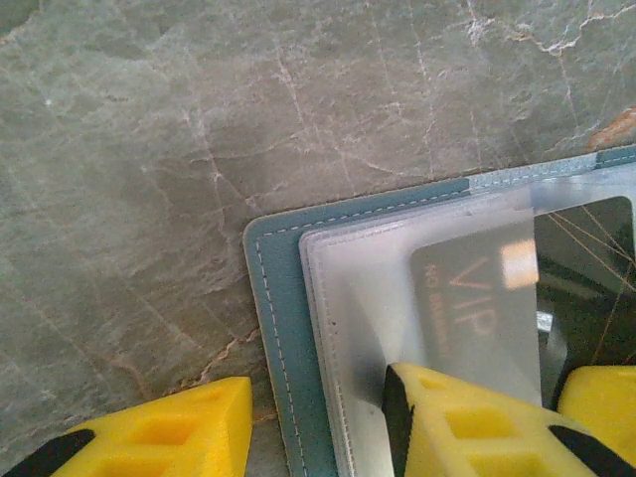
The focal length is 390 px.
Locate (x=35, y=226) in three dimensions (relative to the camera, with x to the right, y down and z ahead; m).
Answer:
(-0.056, -0.003, 0.078)

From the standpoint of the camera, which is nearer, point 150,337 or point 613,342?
point 150,337

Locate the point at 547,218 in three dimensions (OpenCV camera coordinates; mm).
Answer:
(64, -6, 106)

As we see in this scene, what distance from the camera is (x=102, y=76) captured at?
77 millimetres

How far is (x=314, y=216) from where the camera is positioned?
92 mm

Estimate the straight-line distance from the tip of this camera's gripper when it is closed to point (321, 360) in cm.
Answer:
0.6

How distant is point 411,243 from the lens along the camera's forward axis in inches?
3.73

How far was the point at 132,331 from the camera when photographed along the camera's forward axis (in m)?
0.09

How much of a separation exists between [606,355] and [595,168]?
0.182ft

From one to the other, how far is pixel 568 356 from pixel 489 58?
0.285 feet

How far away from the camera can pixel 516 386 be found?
0.11 meters

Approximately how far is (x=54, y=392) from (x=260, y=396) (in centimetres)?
4.5

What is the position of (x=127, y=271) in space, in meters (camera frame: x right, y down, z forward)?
(-0.040, 0.007, 0.084)

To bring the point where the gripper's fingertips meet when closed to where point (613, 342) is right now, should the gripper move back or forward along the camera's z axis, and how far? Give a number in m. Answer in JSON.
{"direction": "forward", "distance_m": 0.023}

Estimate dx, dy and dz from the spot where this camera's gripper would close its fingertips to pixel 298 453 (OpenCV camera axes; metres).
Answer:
(-0.005, 0.021, 0.007)

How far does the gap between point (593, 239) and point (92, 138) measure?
13.1 cm

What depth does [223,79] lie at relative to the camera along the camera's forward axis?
0.08m

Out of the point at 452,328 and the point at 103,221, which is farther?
the point at 452,328

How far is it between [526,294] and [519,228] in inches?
0.74

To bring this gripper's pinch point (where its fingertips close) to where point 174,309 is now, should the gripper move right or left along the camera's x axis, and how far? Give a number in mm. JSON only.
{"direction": "left", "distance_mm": 32}

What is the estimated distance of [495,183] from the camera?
105 millimetres

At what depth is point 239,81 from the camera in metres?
0.08

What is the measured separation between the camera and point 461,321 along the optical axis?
0.333ft

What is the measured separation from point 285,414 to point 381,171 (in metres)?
0.07
